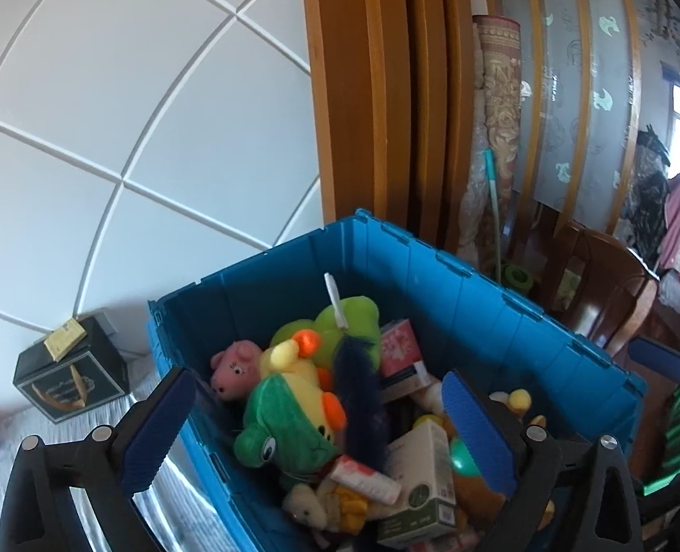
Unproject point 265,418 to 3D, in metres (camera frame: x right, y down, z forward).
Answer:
(-0.067, 0.132, 0.248)

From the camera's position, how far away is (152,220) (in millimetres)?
550

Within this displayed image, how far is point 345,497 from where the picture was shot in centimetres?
23.7

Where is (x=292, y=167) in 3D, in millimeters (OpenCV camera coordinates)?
(-113, -267, 695)

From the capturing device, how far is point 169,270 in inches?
24.66

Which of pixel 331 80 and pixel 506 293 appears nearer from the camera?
pixel 506 293

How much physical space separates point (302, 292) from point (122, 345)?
1.727 feet

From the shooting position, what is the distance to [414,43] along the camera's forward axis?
1.809 ft

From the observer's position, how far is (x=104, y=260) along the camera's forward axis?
1.684ft

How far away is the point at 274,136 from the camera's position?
62.7cm

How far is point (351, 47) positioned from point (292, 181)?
0.360 metres

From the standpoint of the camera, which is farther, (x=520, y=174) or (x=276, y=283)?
(x=520, y=174)

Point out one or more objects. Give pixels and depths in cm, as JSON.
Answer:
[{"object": "pink pig plush", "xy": [236, 375], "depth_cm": 42.6}, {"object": "blue plastic crate", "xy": [467, 290], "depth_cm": 40.5}, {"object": "green frog-and-duck plush", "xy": [296, 416], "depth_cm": 25.6}, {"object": "red-and-white ointment box", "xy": [365, 478], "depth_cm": 24.1}, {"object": "black box", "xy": [70, 375], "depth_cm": 43.4}]

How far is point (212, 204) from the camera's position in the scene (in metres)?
0.621

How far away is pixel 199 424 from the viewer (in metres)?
0.229

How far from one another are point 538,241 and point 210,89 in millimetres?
1634

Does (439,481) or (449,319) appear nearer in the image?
(439,481)

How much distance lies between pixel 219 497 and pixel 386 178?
678 mm
